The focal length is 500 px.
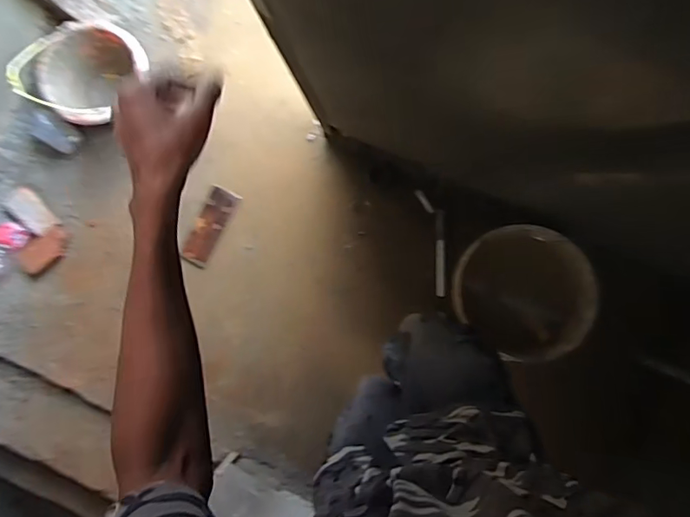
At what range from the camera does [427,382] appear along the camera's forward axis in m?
0.900

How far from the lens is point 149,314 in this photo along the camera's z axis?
1.381 ft

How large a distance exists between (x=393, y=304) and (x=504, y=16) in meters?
1.062

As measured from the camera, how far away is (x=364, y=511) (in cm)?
50.9

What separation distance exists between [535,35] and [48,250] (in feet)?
5.304

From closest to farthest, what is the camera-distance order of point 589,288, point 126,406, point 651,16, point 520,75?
point 126,406 → point 651,16 → point 520,75 → point 589,288

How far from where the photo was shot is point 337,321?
1.642m

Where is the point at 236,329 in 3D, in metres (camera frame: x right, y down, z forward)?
(-0.354, 0.233, 1.663)

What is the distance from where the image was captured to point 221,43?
5.761 ft

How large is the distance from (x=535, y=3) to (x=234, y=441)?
147.7cm

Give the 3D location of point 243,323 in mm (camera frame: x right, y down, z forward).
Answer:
(-332, 213, 1667)

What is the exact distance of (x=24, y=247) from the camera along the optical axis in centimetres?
167.2

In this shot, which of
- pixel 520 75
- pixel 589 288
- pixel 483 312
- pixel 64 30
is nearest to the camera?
pixel 520 75

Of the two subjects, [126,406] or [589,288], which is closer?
[126,406]

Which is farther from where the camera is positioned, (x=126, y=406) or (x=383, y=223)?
(x=383, y=223)

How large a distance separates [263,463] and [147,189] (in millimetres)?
1395

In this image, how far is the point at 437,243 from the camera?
1541 mm

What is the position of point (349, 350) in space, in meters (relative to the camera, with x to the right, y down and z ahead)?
(0.015, 0.300, 1.629)

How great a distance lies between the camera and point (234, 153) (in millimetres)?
1699

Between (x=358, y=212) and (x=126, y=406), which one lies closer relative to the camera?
(x=126, y=406)

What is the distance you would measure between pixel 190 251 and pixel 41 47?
28.48 inches

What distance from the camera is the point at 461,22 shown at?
2.103ft

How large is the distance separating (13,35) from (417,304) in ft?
4.747
